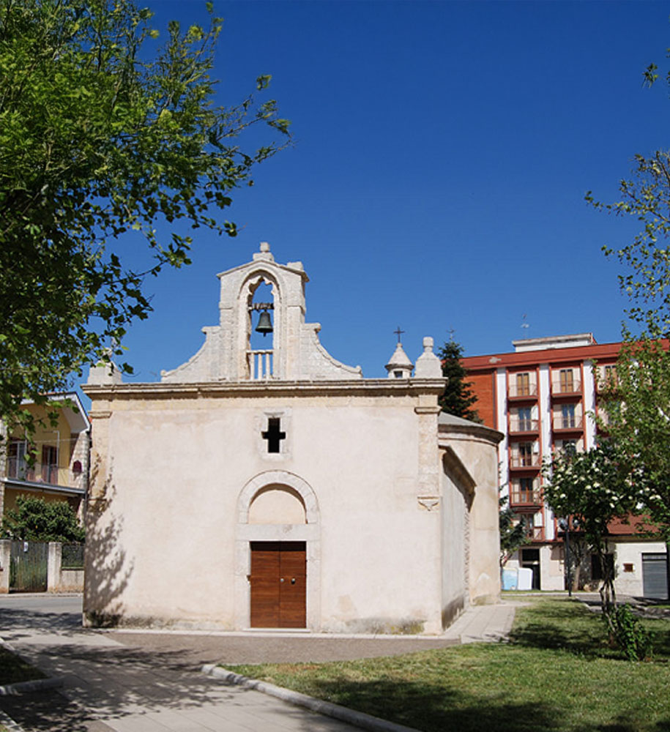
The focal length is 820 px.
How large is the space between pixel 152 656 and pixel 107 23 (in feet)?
34.7

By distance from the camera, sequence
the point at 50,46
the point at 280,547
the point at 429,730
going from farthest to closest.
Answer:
the point at 280,547, the point at 50,46, the point at 429,730

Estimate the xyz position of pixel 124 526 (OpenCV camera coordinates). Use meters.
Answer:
(-5.00, 3.81, 19.38)

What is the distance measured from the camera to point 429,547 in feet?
59.4

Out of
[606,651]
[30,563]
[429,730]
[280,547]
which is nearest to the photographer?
[429,730]

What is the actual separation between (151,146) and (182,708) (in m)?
7.10

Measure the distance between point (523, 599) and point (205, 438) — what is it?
767 inches

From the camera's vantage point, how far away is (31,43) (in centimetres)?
973

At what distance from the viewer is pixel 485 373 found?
2457 inches

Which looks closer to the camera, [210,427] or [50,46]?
[50,46]

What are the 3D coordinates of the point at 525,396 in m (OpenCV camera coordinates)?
(14.09, 2.25, 60.44)

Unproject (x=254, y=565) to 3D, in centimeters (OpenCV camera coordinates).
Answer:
(-187, 462, 1892)

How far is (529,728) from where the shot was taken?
8977 mm

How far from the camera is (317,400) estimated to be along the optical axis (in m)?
19.1

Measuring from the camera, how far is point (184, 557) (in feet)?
62.2

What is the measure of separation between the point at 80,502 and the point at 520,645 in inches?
1313

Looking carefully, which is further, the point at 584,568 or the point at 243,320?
the point at 584,568

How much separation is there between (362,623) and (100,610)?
6.14 metres

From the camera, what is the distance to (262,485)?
18.9 meters

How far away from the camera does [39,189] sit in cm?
974

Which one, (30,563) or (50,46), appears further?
(30,563)

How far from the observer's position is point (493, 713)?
981cm

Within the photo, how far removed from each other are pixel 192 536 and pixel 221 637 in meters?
2.51
